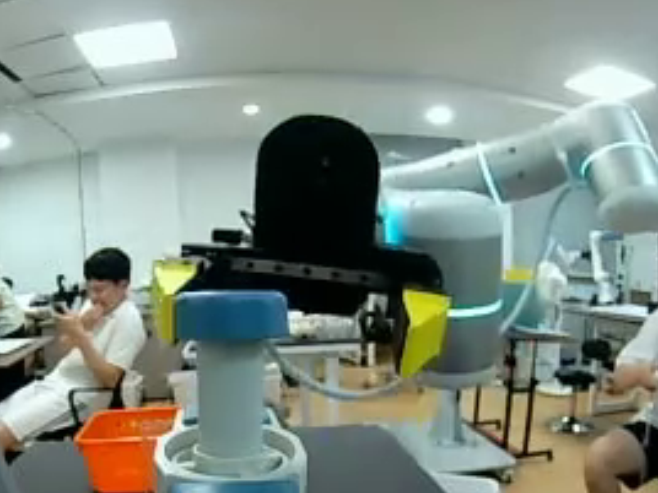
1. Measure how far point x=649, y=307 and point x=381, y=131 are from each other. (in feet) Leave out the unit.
11.7
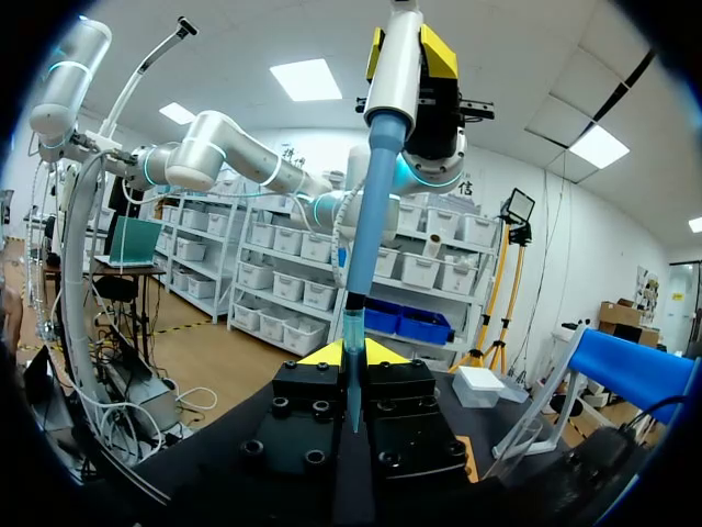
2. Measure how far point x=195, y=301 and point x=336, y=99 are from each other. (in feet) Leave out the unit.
9.3
